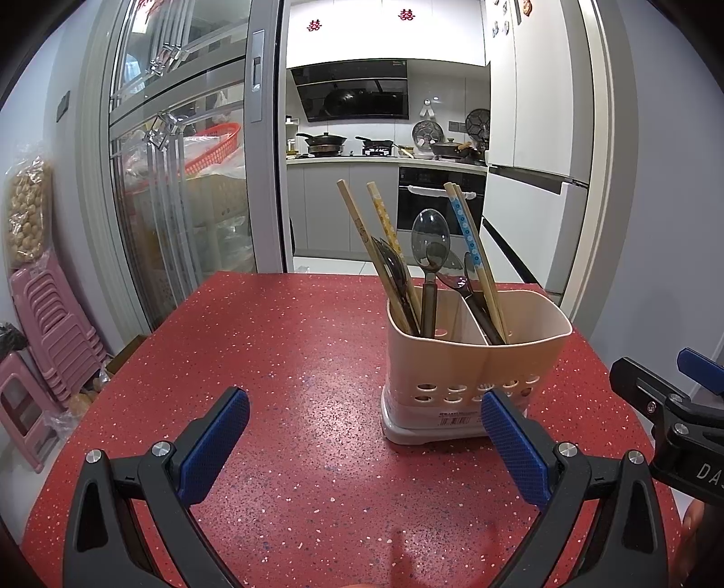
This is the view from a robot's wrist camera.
Need the closer of pixel (525,155) and pixel (303,128) to the camera. Pixel (525,155)
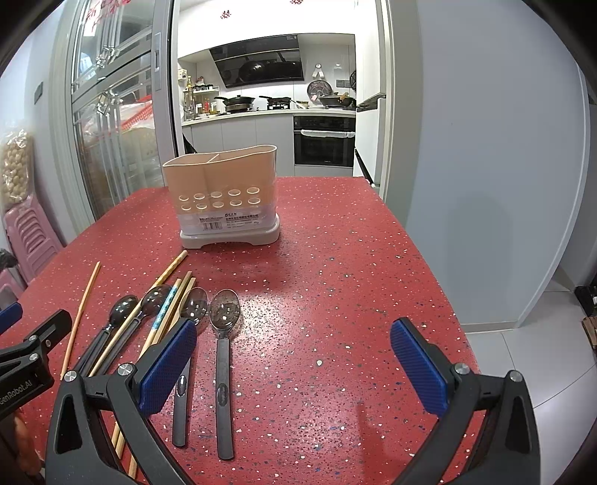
Need the closer of pixel (352,142) and pixel (296,271) to the camera. Pixel (296,271)
